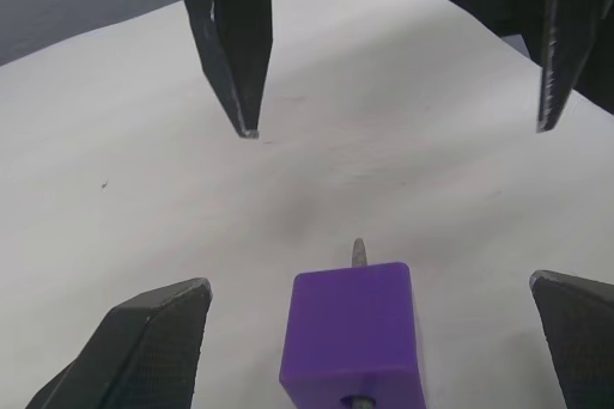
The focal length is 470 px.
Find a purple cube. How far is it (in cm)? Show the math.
Position in the image: (351, 341)
Edge pixels: (282, 359), (415, 343)
Apparent size = sqrt((415 - 282)^2 + (359 - 343)^2) = 134 px
Actual size ≈ 2.7 cm
Depth = focal length * actual size / apparent size = 470 * 2.7 / 134 = 9.5 cm
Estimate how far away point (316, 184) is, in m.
0.177
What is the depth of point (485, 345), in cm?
11.6
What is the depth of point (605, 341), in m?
0.074
